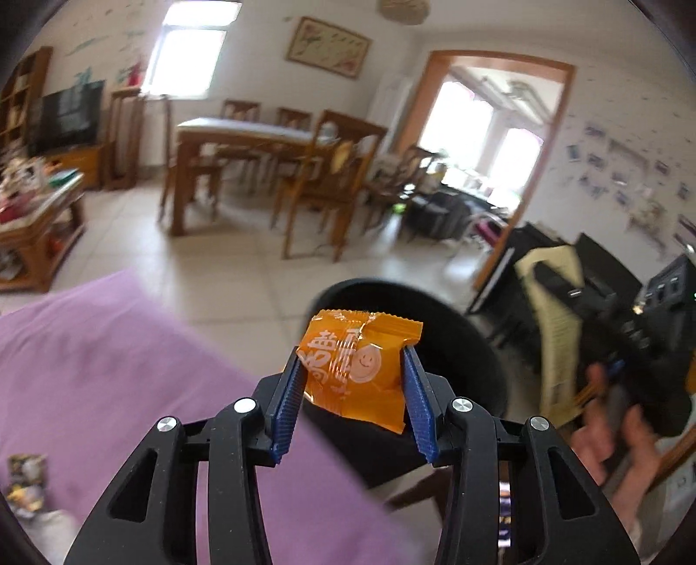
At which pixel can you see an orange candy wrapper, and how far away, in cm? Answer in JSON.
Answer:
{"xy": [359, 370], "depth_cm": 10.4}

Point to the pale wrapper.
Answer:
(557, 348)

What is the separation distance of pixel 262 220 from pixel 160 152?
1713 mm

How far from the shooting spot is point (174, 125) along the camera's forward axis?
210.3 cm

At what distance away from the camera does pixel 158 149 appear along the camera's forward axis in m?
2.143

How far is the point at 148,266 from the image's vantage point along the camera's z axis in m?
1.266

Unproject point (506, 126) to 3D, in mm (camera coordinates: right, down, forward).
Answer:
(2776, -2906, 3430)

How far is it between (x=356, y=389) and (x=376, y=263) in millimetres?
2025

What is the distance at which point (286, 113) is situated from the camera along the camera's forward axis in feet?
8.506

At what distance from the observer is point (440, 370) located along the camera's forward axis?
15.51 inches

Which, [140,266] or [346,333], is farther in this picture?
[140,266]

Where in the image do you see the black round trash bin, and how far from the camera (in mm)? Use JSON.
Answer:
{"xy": [474, 348], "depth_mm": 363}

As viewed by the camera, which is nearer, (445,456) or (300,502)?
(445,456)

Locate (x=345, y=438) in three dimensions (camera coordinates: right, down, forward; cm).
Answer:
(-0.3, 12.6, 20.9)

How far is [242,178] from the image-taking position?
271.9cm

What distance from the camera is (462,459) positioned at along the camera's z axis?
53 mm

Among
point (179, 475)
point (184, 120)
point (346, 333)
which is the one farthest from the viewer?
point (184, 120)

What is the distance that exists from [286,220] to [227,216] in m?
0.511

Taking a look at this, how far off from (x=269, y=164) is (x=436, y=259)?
2.115 m

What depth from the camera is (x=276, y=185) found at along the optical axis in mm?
2801
